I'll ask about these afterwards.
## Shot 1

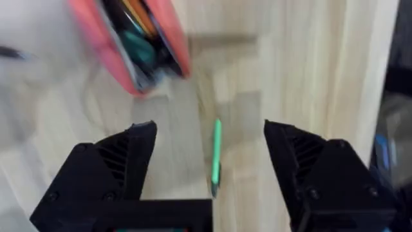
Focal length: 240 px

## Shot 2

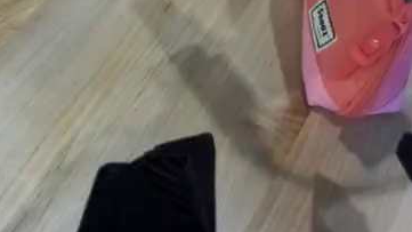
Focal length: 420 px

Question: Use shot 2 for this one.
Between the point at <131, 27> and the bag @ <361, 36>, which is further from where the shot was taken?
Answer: The point at <131, 27>.

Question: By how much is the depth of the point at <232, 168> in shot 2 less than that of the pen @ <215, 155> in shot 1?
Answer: 2.7in.

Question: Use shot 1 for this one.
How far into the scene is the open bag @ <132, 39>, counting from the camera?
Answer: Around 10.6in.

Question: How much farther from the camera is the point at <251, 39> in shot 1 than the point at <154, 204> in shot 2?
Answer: 8.2in.

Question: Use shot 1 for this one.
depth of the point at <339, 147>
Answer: Around 5.3in.

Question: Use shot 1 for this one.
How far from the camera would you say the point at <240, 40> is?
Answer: Around 12.9in.

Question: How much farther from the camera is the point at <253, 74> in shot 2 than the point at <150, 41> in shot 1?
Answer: 2.4in.

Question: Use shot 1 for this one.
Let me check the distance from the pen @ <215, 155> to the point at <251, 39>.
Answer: Around 7.2in.

